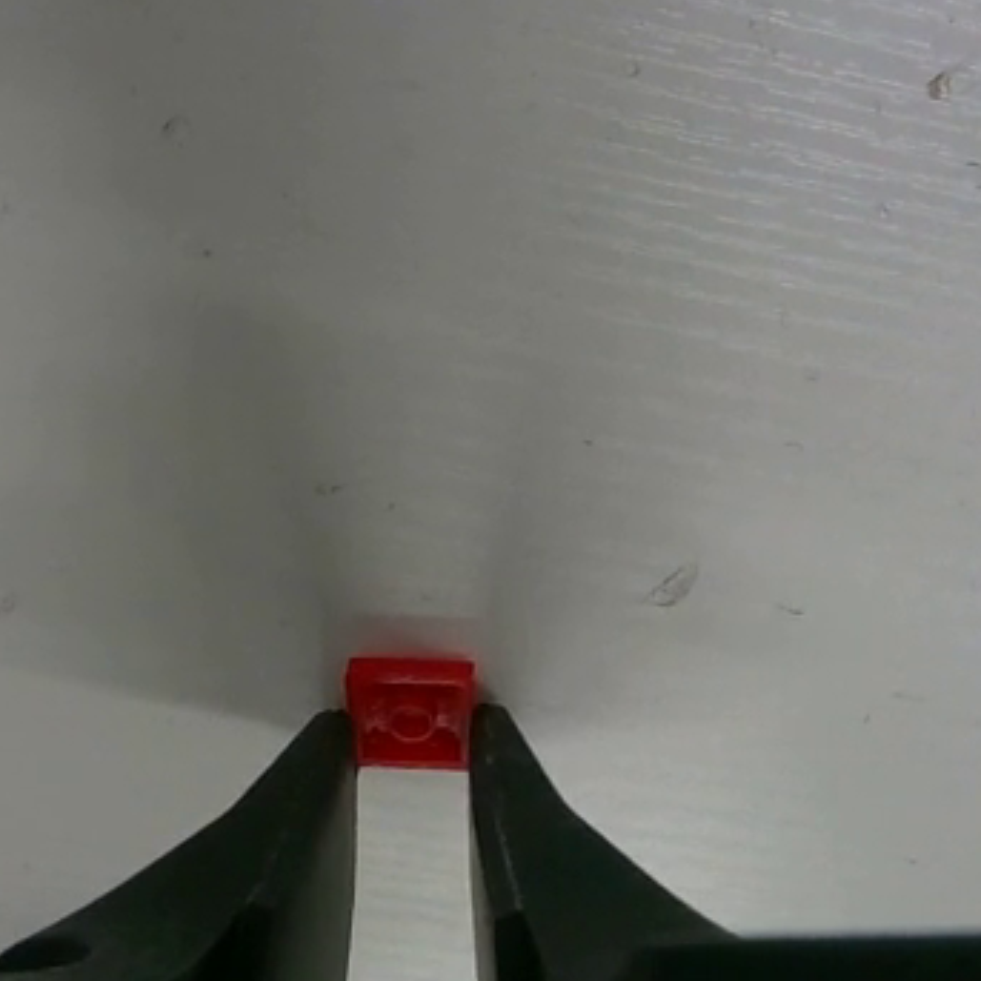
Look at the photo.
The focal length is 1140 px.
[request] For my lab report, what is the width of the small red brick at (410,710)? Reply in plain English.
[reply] Just about 1.6 centimetres.
